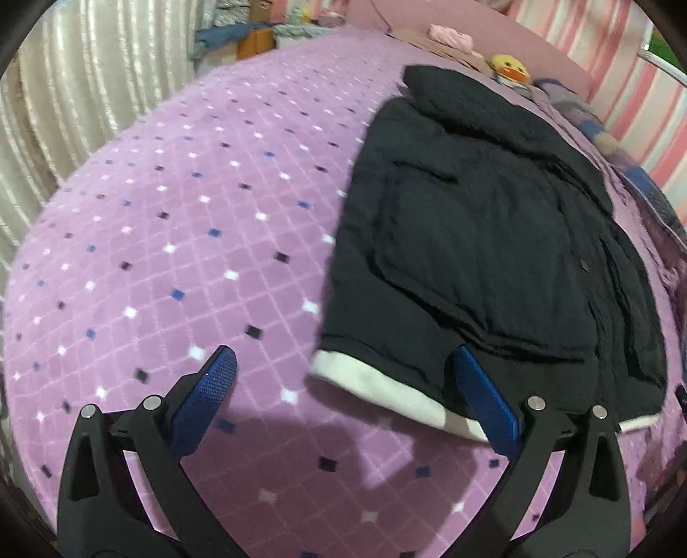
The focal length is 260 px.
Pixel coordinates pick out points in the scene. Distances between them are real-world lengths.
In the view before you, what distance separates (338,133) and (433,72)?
297 millimetres

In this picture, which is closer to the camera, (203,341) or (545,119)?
(203,341)

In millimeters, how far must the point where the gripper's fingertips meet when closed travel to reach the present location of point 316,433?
48

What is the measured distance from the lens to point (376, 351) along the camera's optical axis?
0.121 meters

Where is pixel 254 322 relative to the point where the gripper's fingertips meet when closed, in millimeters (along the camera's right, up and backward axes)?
(-48, 9, -8)

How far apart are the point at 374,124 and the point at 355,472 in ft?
0.869

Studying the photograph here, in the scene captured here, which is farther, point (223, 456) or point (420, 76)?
point (420, 76)

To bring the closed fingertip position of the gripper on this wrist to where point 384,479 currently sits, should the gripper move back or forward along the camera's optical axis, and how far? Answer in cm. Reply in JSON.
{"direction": "back", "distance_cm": 2.7}

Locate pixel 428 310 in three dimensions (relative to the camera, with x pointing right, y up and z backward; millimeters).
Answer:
(46, -19, -138)

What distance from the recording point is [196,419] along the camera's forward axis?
0.070 meters

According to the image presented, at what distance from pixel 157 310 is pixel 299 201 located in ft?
0.417

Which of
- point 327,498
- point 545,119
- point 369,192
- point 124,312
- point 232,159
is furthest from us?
point 545,119

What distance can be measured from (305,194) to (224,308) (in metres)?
0.109

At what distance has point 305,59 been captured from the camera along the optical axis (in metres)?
0.469

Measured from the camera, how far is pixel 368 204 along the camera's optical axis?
168 mm

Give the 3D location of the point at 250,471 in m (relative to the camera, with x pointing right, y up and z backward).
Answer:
(-0.044, -0.093, -0.094)

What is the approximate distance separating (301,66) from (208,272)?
1.670ft

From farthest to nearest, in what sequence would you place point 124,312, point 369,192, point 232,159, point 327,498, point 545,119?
point 545,119 > point 232,159 > point 369,192 > point 124,312 > point 327,498

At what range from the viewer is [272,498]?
0.089m

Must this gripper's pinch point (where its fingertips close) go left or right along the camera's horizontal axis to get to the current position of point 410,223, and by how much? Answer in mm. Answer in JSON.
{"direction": "right", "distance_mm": 40}

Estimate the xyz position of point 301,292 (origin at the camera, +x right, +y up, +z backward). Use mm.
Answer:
(-24, -10, -155)

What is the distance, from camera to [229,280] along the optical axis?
148 millimetres

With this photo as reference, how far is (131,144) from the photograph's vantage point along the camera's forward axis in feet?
0.697

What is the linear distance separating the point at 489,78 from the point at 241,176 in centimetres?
166.6

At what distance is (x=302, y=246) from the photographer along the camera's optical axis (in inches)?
6.79

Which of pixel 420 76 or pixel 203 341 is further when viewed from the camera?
pixel 420 76

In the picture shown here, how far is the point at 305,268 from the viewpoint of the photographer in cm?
16.4
